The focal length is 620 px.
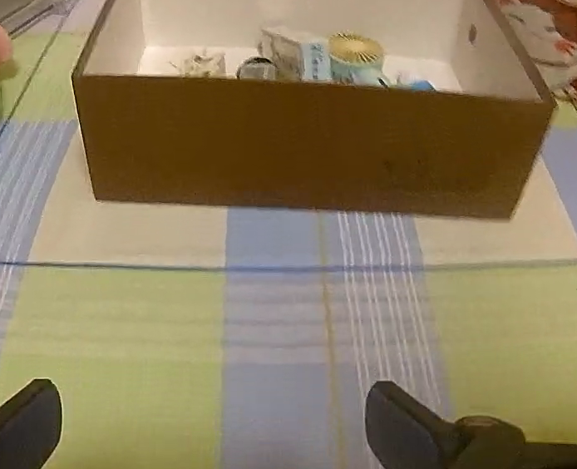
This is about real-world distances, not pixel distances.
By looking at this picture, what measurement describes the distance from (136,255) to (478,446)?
0.382 metres

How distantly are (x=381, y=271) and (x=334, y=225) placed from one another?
0.054 m

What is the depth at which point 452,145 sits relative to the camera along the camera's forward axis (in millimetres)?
434

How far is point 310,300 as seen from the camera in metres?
0.430

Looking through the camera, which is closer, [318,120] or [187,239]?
[318,120]

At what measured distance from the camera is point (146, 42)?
635mm

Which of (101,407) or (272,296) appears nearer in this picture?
(101,407)

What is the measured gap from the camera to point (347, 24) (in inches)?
24.46

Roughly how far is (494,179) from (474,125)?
0.058 metres

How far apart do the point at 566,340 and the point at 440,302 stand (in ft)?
0.330

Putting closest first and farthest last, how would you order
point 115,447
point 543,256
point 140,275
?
point 115,447, point 140,275, point 543,256

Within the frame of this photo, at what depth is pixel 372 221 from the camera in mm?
485

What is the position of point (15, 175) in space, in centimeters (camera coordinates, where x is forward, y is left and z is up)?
(49.2, 23.1, 5.2)

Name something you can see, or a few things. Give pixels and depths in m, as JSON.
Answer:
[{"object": "checked tabletop", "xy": [231, 312], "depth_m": 0.417}]

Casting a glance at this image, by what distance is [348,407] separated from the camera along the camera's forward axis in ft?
1.225

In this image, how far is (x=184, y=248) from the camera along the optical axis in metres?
0.454

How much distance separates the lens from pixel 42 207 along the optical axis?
0.470 metres

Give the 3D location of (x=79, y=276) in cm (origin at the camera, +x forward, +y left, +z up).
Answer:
(42.8, 14.9, -3.0)
